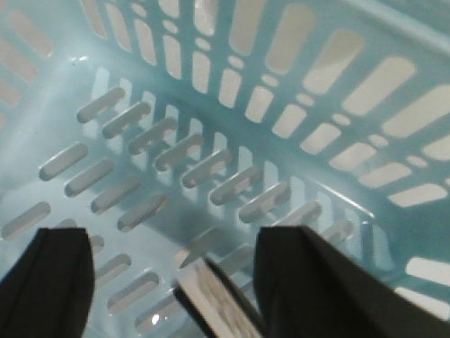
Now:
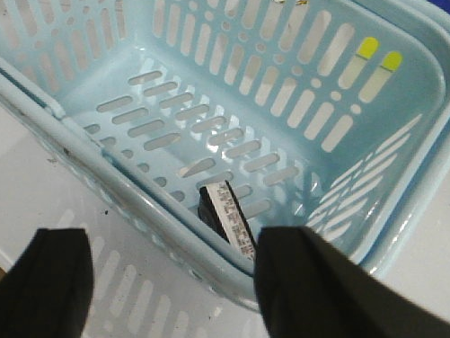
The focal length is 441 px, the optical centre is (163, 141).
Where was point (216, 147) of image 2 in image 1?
[224, 208]
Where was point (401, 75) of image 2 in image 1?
out of view
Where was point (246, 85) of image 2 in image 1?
[255, 112]
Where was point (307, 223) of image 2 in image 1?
hidden
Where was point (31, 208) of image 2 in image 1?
out of view
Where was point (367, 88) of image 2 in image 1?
out of view
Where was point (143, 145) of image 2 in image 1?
[116, 224]
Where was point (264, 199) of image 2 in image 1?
hidden
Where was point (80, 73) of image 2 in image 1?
out of view
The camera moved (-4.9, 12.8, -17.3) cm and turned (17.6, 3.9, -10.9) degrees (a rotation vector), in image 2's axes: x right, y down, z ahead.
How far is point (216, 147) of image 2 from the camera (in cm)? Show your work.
In image 1: (224, 208)
Lens distortion: small
Without the rotation = (224, 208) rotated by (-17.6, -3.9, 10.9) degrees = (170, 366)
Shift in y = 366 − 147 = 219 px
Pixels from centre = 366 − 141 = 225 px
Depth = (focal length × move down − pixels from centre × move ahead) ÷ shift = (441 × 12.8 − 225 × (-17.3)) ÷ 219 = (5644.8 − (-3892.5)) ÷ 219 = 9537.3 ÷ 219 = 43.5 cm
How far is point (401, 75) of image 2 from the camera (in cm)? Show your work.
In image 1: out of view, so can't triangulate
Depth by eye ≈ 31.2 cm
